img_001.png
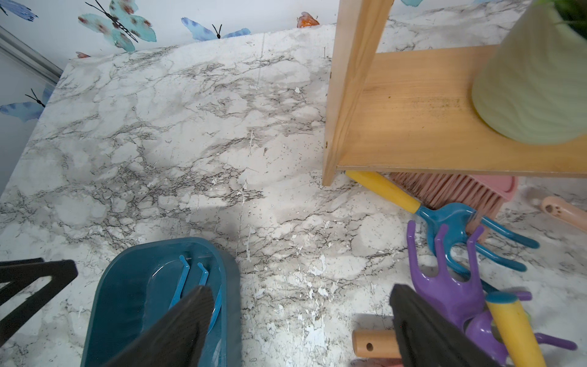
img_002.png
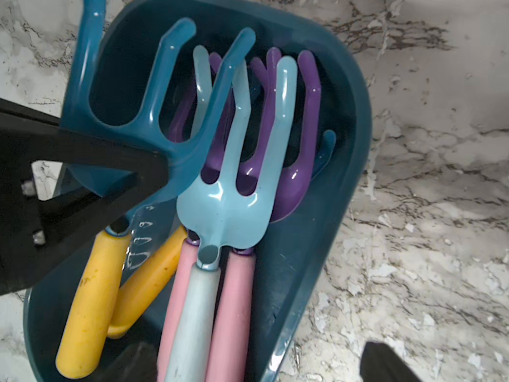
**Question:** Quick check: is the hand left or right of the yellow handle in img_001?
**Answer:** left

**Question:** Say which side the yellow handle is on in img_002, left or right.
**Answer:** left

